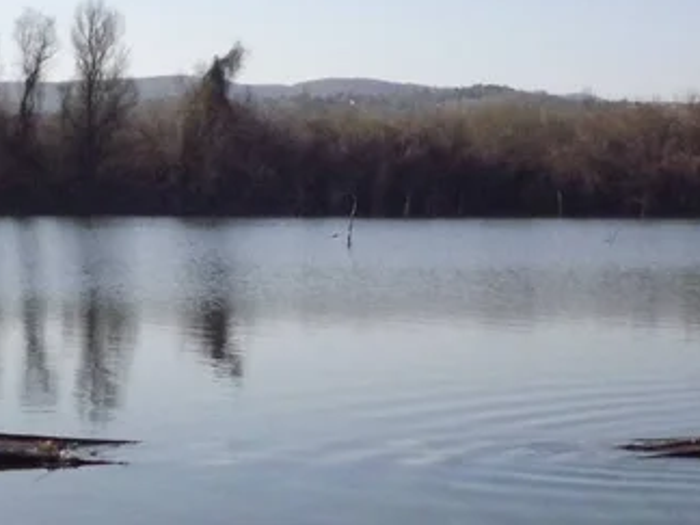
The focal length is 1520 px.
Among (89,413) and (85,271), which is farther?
(85,271)

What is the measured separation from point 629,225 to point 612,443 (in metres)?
60.9

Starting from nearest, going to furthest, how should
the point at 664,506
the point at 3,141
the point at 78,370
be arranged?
1. the point at 664,506
2. the point at 78,370
3. the point at 3,141

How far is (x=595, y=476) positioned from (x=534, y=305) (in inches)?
692

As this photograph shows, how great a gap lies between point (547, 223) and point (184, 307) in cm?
4833

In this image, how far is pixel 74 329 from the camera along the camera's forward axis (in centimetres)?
2727

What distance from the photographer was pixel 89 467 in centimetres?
1488

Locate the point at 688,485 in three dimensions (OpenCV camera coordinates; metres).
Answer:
(3.14, 2.07, 14.11)

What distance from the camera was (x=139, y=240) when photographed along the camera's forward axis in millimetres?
57975

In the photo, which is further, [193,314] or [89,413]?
[193,314]

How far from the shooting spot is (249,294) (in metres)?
34.4

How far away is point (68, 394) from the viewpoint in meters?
19.8

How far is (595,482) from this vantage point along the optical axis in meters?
14.2

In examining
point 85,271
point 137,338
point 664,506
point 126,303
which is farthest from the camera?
point 85,271

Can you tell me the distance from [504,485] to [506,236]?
4992cm

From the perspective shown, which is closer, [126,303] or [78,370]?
[78,370]

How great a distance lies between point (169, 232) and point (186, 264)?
20648mm

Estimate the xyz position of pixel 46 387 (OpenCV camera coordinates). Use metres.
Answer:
(-4.08, 1.68, 20.34)

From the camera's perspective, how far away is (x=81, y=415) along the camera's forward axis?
18.2 metres

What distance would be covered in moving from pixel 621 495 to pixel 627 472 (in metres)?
1.07

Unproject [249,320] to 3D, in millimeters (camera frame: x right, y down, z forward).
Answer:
(-1893, 1100, 28638)

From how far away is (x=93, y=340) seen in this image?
84.0 feet

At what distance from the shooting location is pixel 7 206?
79436 mm
